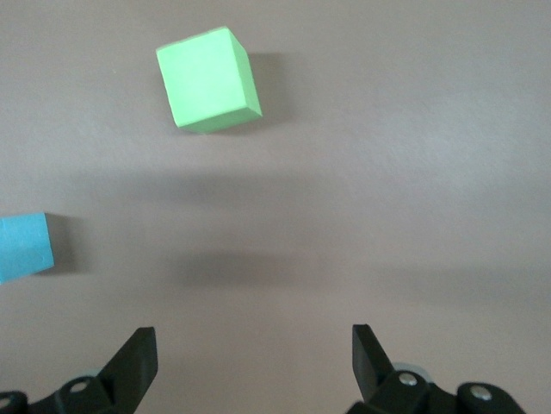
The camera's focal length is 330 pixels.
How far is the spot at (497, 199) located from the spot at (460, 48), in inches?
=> 5.3 inches.
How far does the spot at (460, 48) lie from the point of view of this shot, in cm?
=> 28.1 centimeters.
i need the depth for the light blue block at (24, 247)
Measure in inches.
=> 12.9 inches.
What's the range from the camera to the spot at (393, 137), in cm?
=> 29.8 centimeters.
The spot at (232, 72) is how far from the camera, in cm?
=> 24.4 centimeters.
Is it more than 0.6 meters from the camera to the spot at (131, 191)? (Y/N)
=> N.
